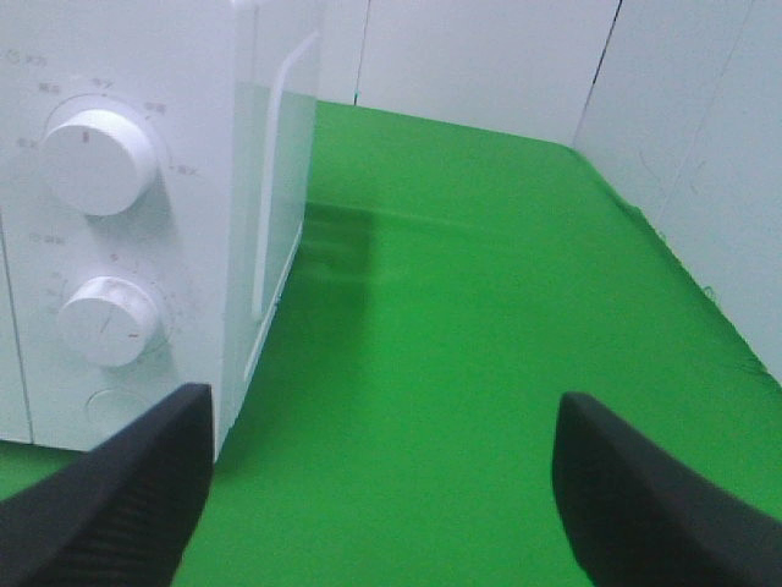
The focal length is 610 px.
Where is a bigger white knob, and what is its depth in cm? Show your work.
Position in the image: (99, 164)
Opposite edges: (55, 195), (141, 130)
Span in pixels = √((141 − 55)² + (195 − 130)²) = 108 px
Physical span ≈ 4.0 cm
Depth = focal length × physical span / span in pixels = 610 × 4.0 / 108 = 22.6 cm
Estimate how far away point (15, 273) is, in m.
0.267
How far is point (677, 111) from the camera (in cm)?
73.9
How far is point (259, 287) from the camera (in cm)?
35.5
